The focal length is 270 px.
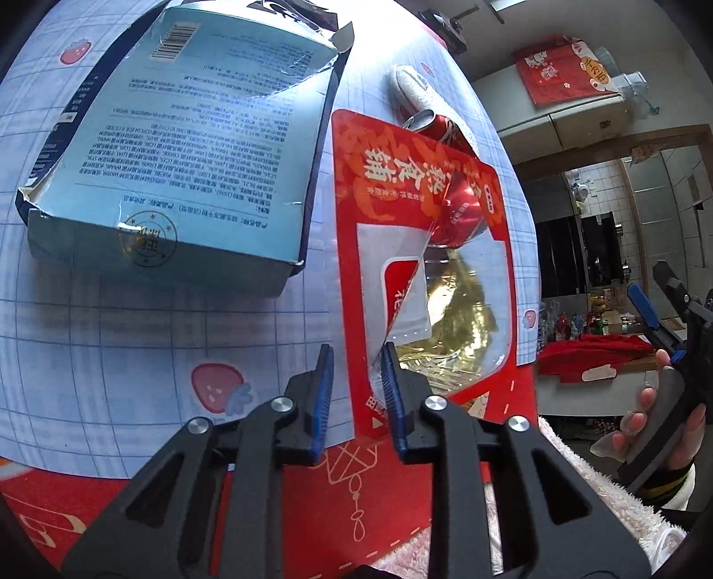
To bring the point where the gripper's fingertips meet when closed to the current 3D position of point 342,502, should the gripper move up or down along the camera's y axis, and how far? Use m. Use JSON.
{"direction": "down", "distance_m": 0.108}

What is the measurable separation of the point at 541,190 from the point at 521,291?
126.68 inches

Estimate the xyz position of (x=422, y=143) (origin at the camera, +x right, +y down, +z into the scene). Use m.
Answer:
(0.033, -0.072, 0.122)

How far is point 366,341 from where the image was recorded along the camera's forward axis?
0.348 ft

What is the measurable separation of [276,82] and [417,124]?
10.4 centimetres

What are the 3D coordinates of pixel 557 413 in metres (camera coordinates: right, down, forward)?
(1.575, 0.998, 1.551)

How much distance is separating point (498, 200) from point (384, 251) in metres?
0.095

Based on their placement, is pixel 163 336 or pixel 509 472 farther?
pixel 163 336

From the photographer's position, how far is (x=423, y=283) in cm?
12.5

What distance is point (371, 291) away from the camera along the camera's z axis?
10.8 cm

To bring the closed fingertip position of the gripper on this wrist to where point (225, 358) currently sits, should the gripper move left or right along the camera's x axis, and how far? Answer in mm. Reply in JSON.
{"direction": "left", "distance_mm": 60}

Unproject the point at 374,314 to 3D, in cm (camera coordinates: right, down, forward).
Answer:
(0.7, 1.1, 10.8)

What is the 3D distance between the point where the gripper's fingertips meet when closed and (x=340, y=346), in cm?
2.3

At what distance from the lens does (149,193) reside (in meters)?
0.072

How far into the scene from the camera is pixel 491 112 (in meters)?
1.256

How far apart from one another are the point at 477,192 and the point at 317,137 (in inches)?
3.62

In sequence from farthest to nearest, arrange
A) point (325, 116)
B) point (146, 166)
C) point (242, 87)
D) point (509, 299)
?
point (509, 299), point (325, 116), point (242, 87), point (146, 166)

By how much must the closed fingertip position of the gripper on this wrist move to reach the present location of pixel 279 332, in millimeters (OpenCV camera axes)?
(-38, -11, 1)

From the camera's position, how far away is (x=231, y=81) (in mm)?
90

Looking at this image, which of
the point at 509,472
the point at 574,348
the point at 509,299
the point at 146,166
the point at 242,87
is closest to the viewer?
the point at 509,472

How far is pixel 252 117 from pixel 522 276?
13.94 inches

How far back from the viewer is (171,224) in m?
0.075

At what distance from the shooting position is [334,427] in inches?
5.68

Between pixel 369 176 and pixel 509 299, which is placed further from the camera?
pixel 509 299

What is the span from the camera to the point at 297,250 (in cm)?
10.1

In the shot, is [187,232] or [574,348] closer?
[187,232]

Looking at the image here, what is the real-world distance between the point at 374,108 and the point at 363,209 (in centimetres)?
15.9
